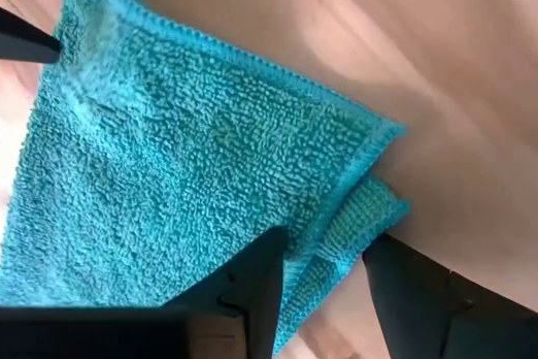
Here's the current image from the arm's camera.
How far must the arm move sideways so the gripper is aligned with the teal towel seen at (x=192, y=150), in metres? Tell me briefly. 0.048 m to the left.
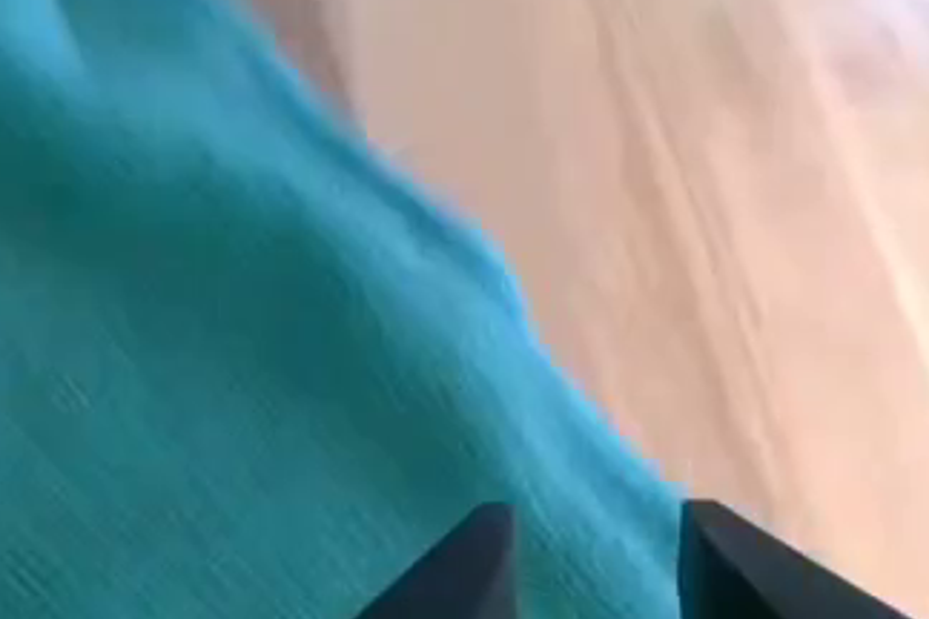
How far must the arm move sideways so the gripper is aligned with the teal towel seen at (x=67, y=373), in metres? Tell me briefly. 0.077 m to the left.
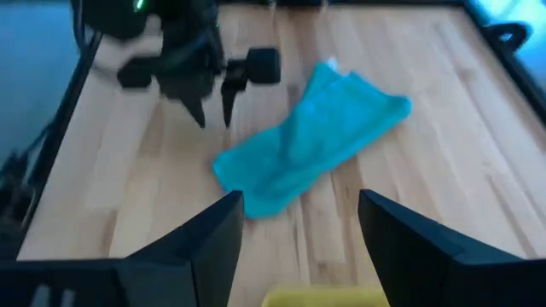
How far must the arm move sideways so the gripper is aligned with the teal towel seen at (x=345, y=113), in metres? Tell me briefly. 0.097 m to the right.
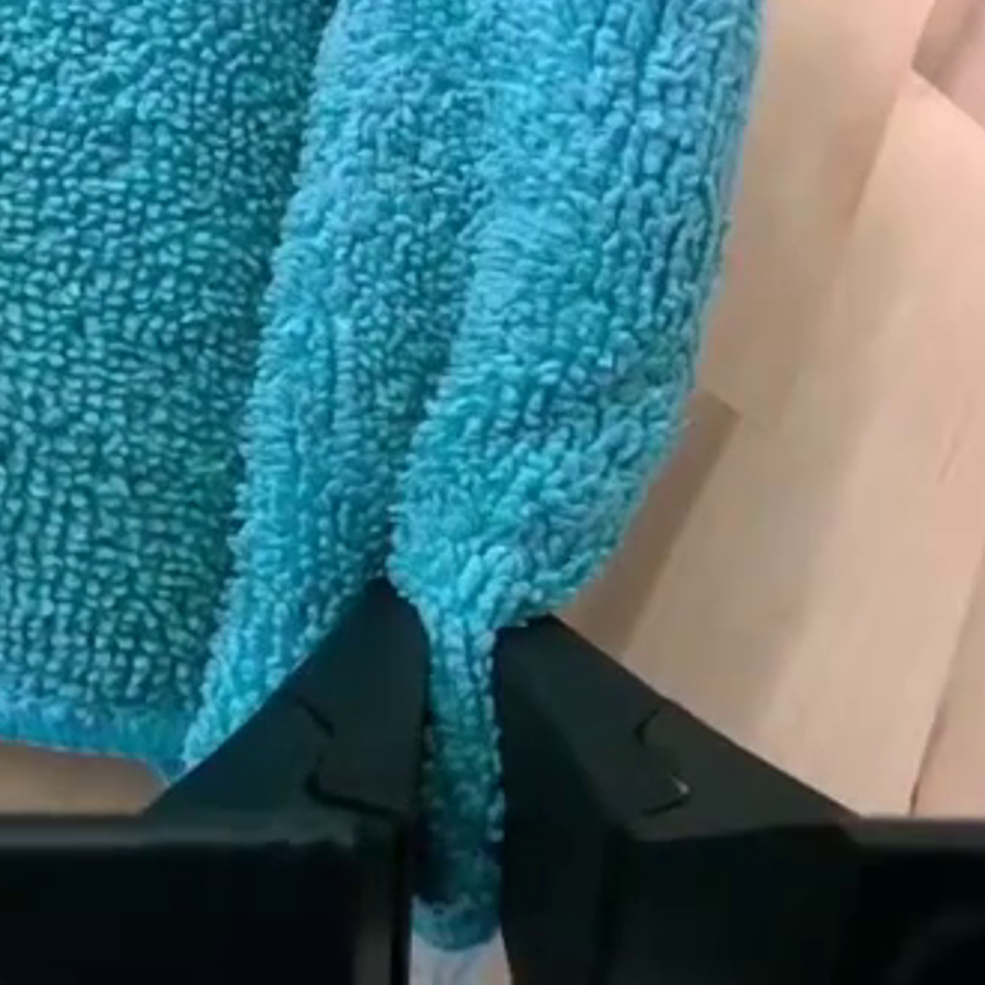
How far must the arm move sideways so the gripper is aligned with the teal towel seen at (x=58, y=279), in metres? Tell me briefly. 0.044 m to the left.
